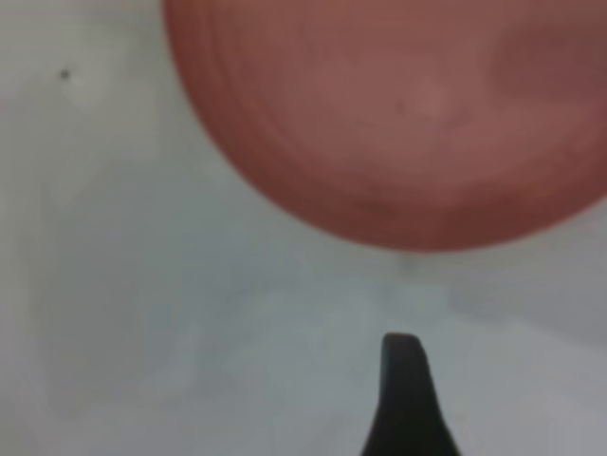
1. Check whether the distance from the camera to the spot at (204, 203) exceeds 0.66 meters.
No
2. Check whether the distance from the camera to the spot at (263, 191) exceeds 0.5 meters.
No
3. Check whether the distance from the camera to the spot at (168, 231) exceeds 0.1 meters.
Yes
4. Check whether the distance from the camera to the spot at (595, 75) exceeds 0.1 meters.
Yes
